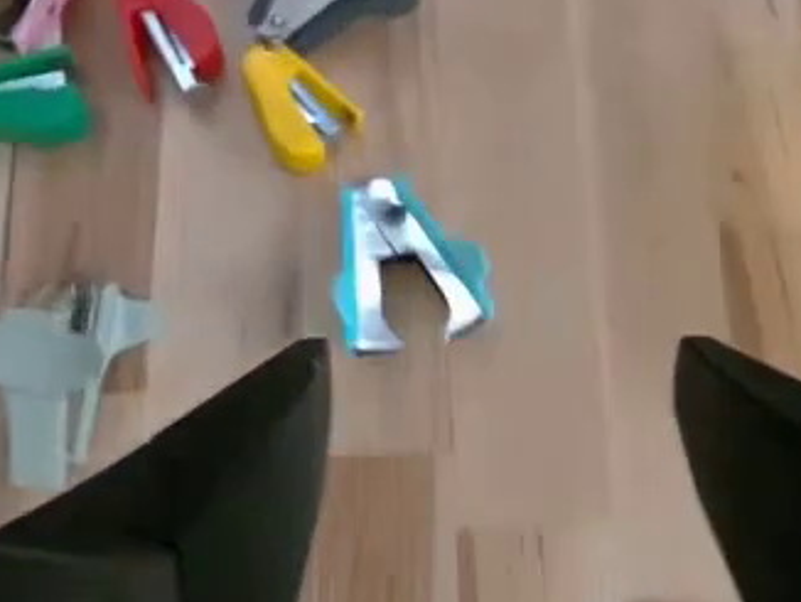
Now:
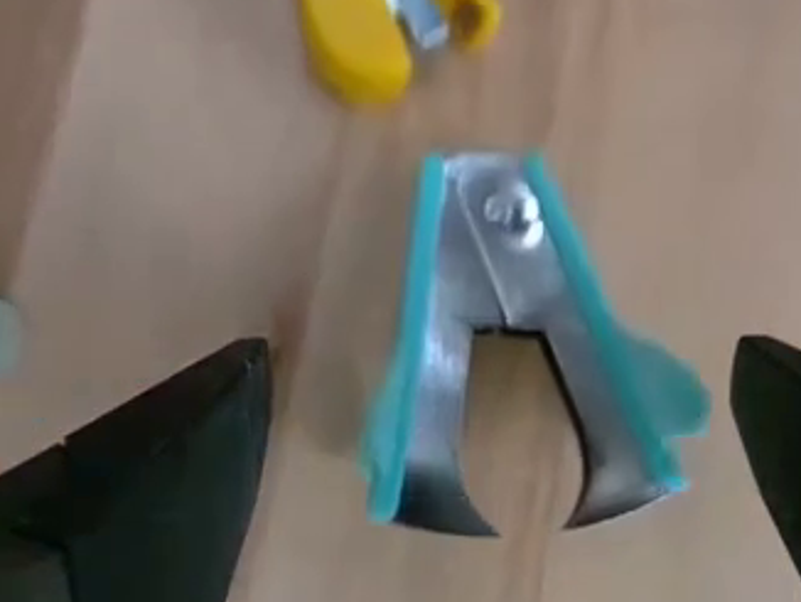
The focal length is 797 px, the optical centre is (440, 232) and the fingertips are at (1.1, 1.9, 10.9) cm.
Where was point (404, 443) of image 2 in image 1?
[356, 306]
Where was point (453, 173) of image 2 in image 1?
[357, 193]
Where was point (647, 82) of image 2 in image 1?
[450, 128]
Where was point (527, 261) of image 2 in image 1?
[400, 225]
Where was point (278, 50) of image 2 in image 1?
[258, 155]
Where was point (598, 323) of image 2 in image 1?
[441, 243]
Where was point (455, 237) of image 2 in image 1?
[362, 221]
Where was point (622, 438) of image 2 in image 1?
[463, 294]
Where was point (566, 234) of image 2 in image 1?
[417, 207]
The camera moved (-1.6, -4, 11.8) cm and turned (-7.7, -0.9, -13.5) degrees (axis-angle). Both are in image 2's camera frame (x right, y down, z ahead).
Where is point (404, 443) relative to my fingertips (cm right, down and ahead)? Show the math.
Match in image 1: (356, 306)
Lens distortion: small
With the camera's turn undone = (356, 306) rotated by (7.7, 0.9, 13.5) degrees = (366, 180)
Disparity in y = 180 - 443 = -263 px
Pixels from centre = 180 - 232 = -52 px
Depth = (focal length * move down - pixels from centre * move ahead) / disparity = (797 * (-4) - (-52) * 11.8) / (-263) = (-3188 - (-613.6)) / (-263) = -2574.4 / (-263) = 9.8 cm
Right of the camera = (x - centre x) * depth / focal length = (404 - 440) * 9.8 / 797 = -0.4 cm
Down from the camera = (y - centre y) * depth / focal length = (443 - 232) * 9.8 / 797 = 2.6 cm
Offset = (right, down, depth) - fingertips = (-0.4, 2.6, 9.8) - (1.1, 1.9, 10.9) = (-1.5, 0.7, -1.1) cm
Would closing now pinch that exact spot? yes
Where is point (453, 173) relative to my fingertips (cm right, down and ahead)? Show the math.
Match in image 1: (357, 193)
Lens distortion: small
With the camera's turn undone = (357, 193) rotated by (7.7, 0.9, 13.5) degrees = (392, 68)
Disparity in y = 68 - 173 = -105 px
Pixels from centre = 68 - 232 = -164 px
Depth = (focal length * move down - pixels from centre * move ahead) / disparity = (797 * (-4) - (-164) * 11.8) / (-105) = (-3188 - (-1935.2)) / (-105) = -1252.8 / (-105) = 11.9 cm
Right of the camera = (x - centre x) * depth / focal length = (453 - 440) * 11.9 / 797 = 0.2 cm
Down from the camera = (y - centre y) * depth / focal length = (173 - 232) * 11.9 / 797 = -0.9 cm
Offset = (right, down, depth) - fingertips = (0.2, -0.9, 11.9) - (1.1, 1.9, 10.9) = (-0.9, -2.8, 1.0) cm
Would closing now pinch that exact spot? no
